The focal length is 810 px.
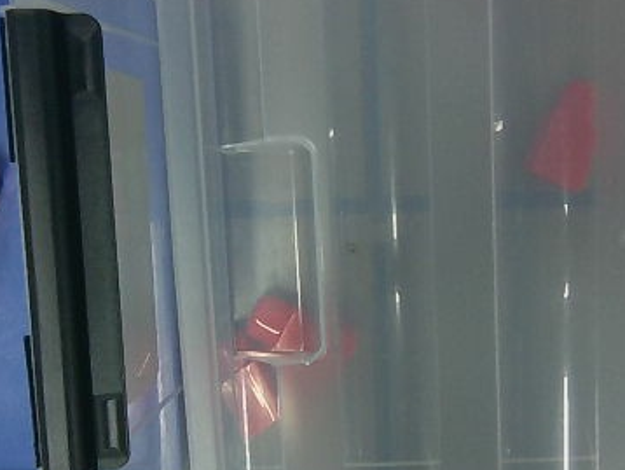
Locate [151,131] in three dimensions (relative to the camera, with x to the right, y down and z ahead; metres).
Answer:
(-0.080, -0.051, 0.406)

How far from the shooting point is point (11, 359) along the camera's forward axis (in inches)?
19.05

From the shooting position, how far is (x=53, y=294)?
0.304m

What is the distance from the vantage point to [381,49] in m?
0.459

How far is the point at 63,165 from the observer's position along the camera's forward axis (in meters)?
0.302

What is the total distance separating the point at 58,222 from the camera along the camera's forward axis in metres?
0.302

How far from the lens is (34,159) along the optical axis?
0.298 m

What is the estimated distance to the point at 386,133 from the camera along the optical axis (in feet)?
1.519

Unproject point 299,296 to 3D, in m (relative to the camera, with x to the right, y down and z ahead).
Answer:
(-0.008, 0.036, 0.469)

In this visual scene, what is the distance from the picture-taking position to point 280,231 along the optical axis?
469 mm

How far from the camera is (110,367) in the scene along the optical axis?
315 mm
